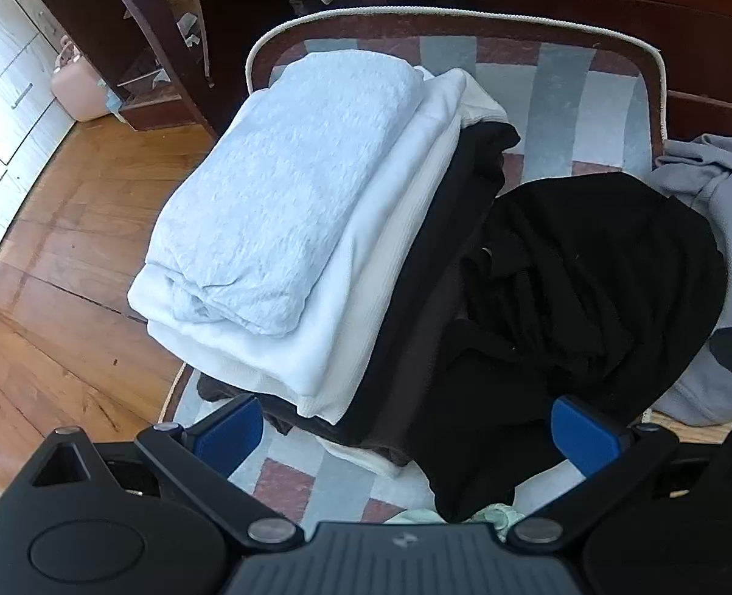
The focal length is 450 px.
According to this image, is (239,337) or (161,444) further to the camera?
(239,337)

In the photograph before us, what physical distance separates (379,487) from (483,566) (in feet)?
1.274

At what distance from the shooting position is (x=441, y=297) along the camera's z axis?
1.282ft

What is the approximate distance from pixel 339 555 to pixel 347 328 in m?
0.283

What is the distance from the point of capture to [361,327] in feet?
1.130

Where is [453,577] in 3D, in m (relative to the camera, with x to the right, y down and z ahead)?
(0.011, 0.037, 0.052)

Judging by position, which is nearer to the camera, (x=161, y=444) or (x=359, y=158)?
(x=161, y=444)

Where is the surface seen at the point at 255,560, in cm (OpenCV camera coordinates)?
(-1.6, 3.7, 5.6)

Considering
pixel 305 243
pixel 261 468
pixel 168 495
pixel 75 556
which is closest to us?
pixel 75 556

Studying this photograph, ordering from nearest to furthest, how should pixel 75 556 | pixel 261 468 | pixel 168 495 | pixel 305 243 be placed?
pixel 75 556 → pixel 168 495 → pixel 305 243 → pixel 261 468

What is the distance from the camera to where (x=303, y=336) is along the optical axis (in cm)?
32.6

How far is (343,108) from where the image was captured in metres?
0.371

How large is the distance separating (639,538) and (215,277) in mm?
329

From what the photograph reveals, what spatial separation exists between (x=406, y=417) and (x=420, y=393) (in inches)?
0.94

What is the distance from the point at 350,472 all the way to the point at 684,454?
0.388 metres

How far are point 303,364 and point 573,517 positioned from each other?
0.274m

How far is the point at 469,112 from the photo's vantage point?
1.391ft

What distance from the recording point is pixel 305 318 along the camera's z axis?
0.328 meters

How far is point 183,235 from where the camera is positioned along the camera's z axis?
0.360 metres

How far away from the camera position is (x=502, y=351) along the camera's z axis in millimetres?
364

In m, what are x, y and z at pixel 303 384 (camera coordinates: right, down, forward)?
(-0.046, 0.063, 0.327)

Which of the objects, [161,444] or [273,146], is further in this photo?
[273,146]

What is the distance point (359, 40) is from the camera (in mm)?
477
